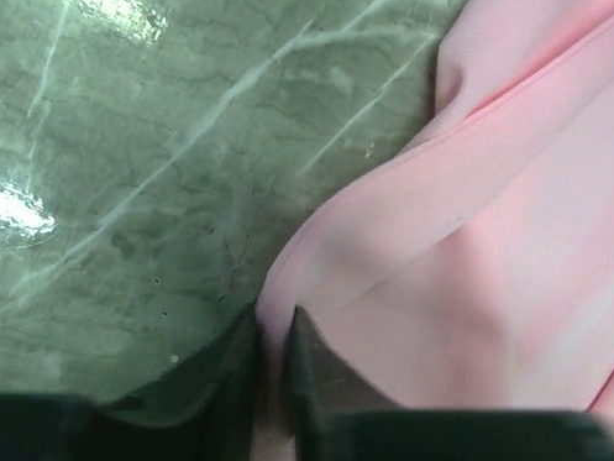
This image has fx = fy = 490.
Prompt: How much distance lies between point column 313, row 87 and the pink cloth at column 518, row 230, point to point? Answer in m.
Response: 0.094m

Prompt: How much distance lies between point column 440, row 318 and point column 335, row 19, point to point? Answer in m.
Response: 0.107m

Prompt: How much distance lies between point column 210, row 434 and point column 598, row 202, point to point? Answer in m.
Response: 0.181m

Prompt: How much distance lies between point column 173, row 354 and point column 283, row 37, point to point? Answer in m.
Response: 0.099m

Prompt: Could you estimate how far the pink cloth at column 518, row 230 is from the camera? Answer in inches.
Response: 7.1in

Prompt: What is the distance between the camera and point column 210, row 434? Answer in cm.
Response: 6.8cm

